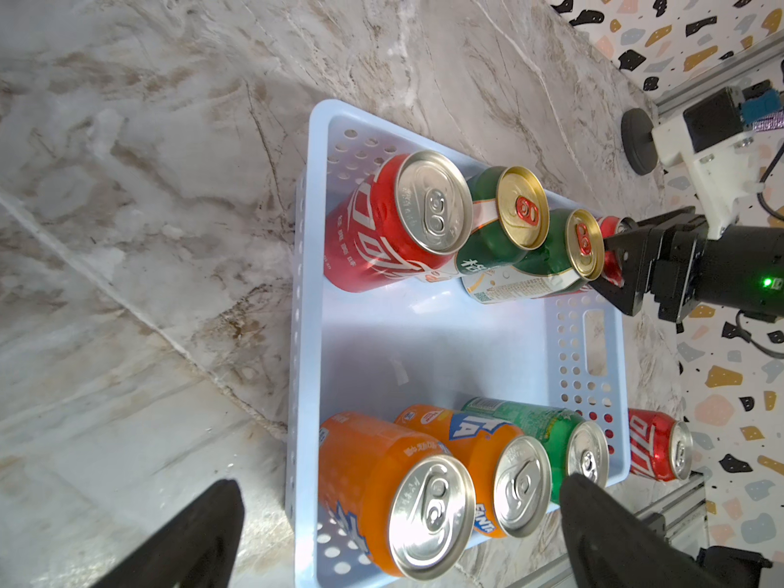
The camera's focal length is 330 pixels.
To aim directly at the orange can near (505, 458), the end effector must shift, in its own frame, down.
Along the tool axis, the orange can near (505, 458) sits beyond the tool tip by 7 cm.
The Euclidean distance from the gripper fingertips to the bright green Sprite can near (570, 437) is 18 cm.
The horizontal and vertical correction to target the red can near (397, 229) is 0 cm left and 4 cm up.
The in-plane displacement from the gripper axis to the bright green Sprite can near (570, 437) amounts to 12 cm right and 9 cm down.
